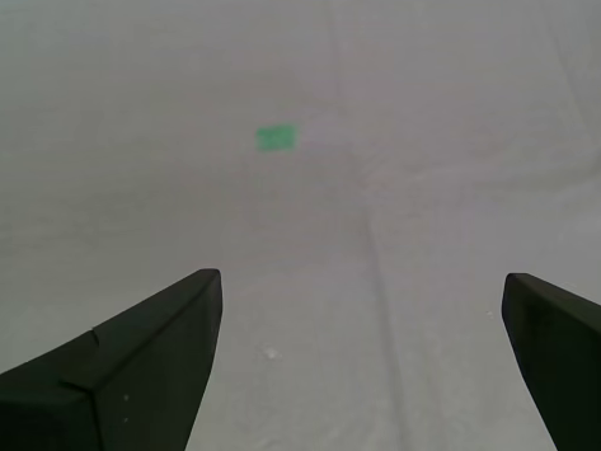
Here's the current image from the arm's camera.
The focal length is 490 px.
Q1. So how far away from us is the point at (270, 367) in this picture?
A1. 0.296 meters.

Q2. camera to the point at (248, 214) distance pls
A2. 0.330 meters.

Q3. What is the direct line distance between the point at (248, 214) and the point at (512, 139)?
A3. 0.194 meters.

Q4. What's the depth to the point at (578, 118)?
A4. 0.343 meters.

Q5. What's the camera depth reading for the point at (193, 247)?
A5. 0.324 meters.

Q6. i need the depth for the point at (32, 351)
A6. 0.305 meters.

